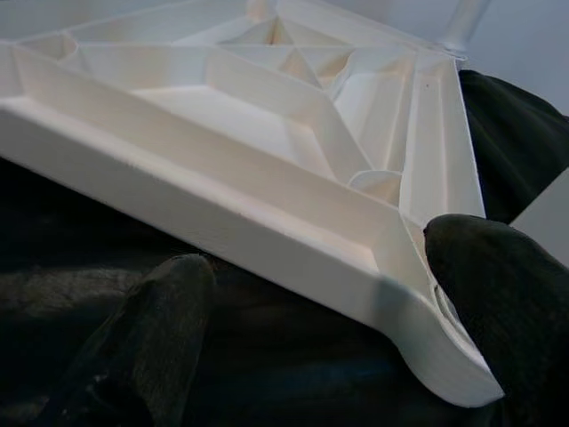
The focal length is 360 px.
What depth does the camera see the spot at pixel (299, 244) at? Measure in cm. 12.8 cm.
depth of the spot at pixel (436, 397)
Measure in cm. 13.0 cm.
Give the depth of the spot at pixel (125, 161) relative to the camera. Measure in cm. 12.9 cm.
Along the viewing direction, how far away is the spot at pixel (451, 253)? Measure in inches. 3.4 in.
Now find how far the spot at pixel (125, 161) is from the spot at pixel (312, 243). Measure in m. 0.073 m.
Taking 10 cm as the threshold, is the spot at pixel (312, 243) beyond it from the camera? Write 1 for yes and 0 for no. 1
